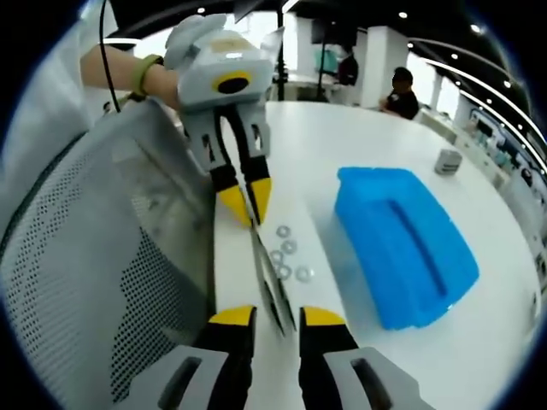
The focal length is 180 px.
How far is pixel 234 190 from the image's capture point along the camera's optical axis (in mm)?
164

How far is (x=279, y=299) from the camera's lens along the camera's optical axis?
0.14 m

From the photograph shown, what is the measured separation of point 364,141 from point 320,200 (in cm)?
27.1

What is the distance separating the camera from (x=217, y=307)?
0.438 ft

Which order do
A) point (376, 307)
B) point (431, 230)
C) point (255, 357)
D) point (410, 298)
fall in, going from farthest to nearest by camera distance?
point (431, 230)
point (376, 307)
point (255, 357)
point (410, 298)

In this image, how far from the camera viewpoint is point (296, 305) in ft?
0.45

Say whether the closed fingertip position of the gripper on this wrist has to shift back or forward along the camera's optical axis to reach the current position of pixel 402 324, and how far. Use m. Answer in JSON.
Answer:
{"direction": "back", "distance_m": 0.033}

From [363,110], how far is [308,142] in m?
0.56

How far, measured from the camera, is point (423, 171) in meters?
0.30

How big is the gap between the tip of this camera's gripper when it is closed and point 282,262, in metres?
0.04

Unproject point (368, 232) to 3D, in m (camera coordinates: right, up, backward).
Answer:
(0.079, -0.012, -0.140)

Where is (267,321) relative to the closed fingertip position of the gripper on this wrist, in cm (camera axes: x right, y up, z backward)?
(-1.1, -2.1, -0.2)

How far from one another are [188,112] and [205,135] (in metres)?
0.03

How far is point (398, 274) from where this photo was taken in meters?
0.10

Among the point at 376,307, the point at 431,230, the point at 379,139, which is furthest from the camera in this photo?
the point at 379,139

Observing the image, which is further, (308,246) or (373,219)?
(308,246)

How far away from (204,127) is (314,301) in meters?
0.18

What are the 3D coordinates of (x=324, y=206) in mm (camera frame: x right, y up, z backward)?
(59, 15, -216)

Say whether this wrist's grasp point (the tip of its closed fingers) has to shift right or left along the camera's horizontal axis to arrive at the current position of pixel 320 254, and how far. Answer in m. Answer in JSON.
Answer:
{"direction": "right", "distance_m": 0.040}

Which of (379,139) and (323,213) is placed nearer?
(323,213)

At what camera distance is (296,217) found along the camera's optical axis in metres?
0.20

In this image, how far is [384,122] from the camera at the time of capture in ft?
1.78

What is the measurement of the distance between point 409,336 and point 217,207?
253mm

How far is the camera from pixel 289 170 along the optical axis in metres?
0.27

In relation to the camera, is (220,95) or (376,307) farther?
(376,307)

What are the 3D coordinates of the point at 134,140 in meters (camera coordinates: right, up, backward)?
(-0.152, 0.084, -0.136)

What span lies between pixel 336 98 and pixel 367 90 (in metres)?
1.98
